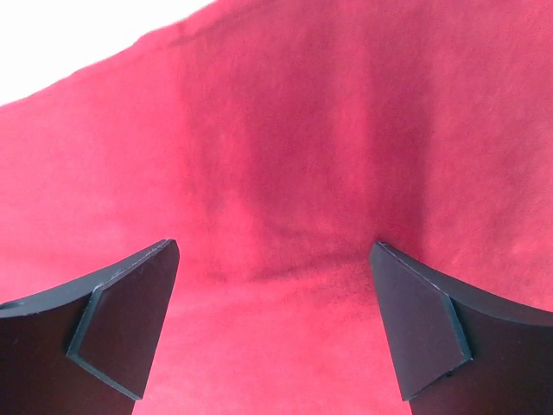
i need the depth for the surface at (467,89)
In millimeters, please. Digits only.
127
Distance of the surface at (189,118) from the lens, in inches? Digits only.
6.3
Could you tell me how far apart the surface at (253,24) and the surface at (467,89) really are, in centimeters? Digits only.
8.9
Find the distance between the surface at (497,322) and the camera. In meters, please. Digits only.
0.063
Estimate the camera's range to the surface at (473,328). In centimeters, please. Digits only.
7.1
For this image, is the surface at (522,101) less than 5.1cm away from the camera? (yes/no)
no
